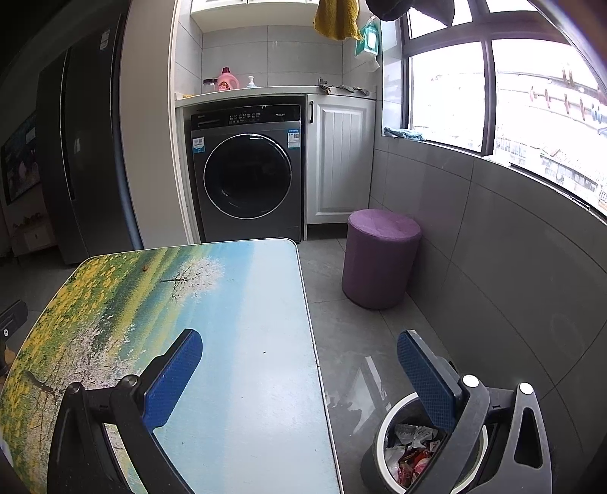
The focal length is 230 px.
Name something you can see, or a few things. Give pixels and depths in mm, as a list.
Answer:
- purple stool [381, 258]: 822 mm
- bin [408, 452]: 376 mm
- washer [247, 171]: 1147 mm

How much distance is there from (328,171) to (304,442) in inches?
51.32

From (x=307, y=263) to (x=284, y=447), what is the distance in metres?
1.120

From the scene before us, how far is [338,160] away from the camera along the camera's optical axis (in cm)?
122.9

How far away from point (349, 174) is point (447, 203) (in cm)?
69.5

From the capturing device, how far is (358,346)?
0.801 meters

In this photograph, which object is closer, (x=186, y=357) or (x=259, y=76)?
(x=186, y=357)

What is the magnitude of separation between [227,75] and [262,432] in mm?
1894

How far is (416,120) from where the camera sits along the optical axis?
0.980 m

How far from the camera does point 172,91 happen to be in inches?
31.80

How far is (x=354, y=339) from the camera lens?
2.730 ft

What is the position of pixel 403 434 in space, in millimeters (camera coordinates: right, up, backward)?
(254, -415, -418)

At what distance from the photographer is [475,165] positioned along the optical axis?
529 mm

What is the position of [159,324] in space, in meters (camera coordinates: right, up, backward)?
(-0.200, -0.086, -0.284)

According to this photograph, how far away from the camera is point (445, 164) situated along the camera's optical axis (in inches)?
26.40

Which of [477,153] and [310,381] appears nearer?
[310,381]

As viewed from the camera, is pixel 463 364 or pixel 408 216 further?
pixel 408 216

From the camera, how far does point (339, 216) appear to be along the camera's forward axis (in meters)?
1.426
